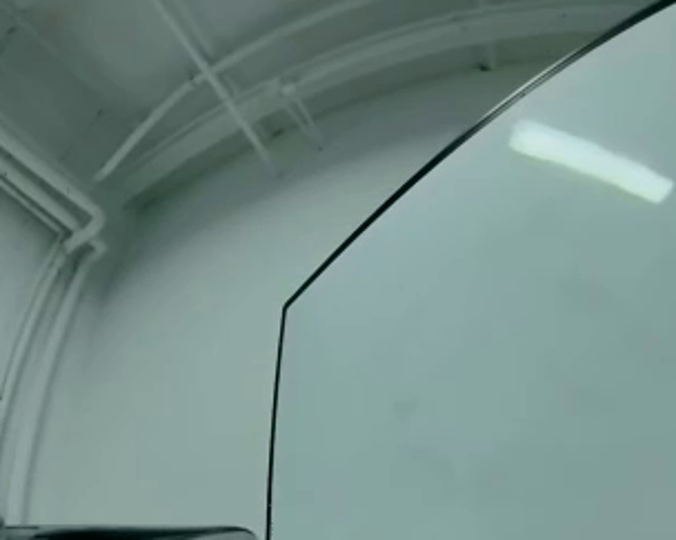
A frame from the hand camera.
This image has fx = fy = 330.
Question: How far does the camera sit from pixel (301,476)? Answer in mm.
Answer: 456 millimetres

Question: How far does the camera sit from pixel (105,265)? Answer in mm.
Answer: 2281 millimetres

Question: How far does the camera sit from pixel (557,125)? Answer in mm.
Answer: 326 millimetres

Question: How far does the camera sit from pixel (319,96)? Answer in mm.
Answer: 2162 millimetres

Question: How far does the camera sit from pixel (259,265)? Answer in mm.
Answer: 1504 millimetres

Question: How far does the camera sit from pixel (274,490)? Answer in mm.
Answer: 516 millimetres

